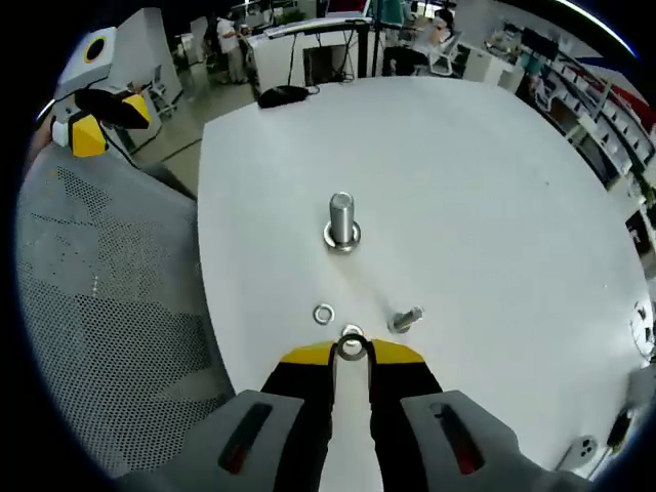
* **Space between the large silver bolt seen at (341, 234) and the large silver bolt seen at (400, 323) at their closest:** 7.4 centimeters
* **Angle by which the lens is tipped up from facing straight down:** 28°
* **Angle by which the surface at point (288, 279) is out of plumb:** 90°
